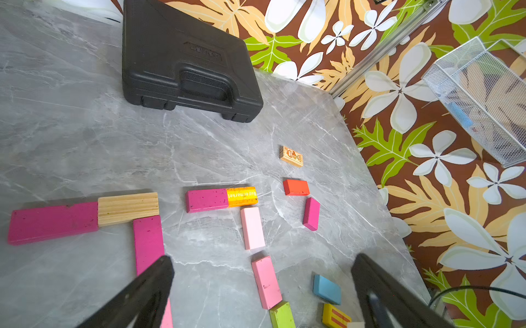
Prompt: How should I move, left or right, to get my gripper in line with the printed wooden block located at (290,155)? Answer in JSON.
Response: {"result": "right"}

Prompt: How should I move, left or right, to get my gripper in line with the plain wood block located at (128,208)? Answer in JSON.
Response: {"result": "left"}

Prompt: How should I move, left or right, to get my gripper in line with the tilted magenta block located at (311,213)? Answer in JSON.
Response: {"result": "right"}

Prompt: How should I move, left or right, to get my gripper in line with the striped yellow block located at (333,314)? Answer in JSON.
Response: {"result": "right"}

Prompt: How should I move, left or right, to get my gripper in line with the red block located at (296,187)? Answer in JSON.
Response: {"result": "right"}

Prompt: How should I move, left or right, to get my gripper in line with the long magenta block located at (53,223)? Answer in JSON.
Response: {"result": "left"}

